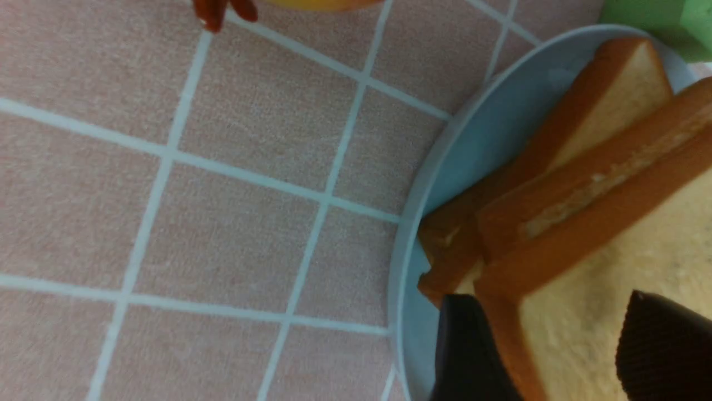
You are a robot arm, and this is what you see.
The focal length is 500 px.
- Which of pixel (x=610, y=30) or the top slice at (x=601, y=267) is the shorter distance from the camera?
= top slice at (x=601, y=267)
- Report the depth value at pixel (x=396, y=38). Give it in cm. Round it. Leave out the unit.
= 17
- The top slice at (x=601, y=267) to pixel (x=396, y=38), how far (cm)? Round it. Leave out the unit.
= 9
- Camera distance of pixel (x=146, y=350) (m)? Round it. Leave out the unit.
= 0.15
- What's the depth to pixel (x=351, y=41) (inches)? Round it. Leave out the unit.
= 6
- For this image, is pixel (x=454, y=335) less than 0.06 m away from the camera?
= no
